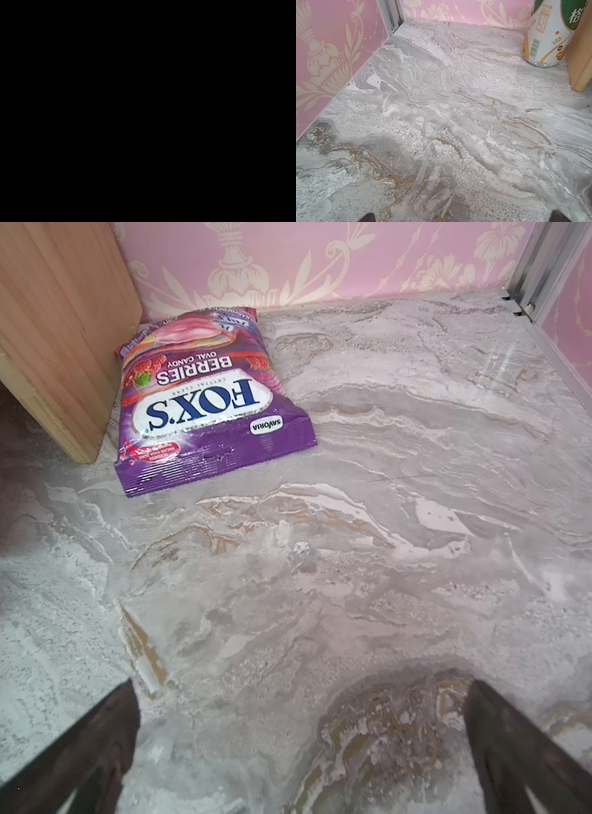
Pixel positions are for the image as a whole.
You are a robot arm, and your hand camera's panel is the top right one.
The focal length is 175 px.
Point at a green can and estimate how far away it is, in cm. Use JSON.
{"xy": [559, 16], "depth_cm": 22.0}
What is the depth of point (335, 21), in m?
0.30
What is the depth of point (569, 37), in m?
0.24
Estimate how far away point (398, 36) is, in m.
0.35
